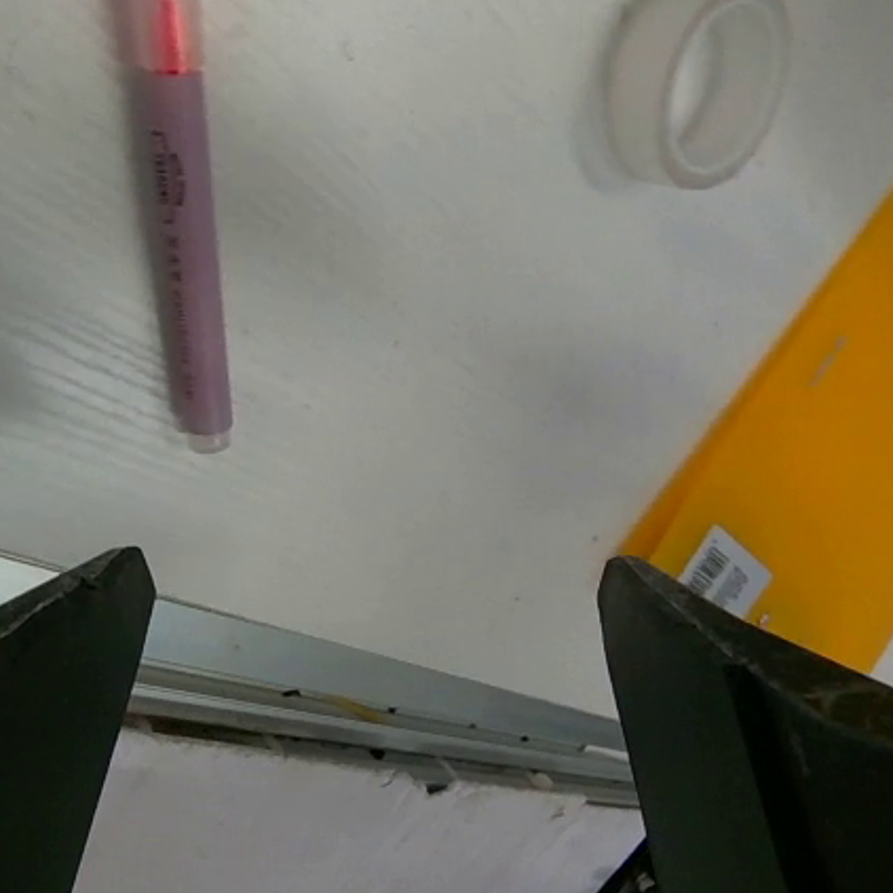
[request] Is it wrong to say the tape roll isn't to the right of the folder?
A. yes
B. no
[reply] B. no
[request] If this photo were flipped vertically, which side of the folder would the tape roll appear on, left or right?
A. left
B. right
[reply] A. left
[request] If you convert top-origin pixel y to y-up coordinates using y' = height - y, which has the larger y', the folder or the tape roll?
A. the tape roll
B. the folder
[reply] A. the tape roll
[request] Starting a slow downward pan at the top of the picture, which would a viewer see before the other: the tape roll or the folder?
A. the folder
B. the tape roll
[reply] B. the tape roll
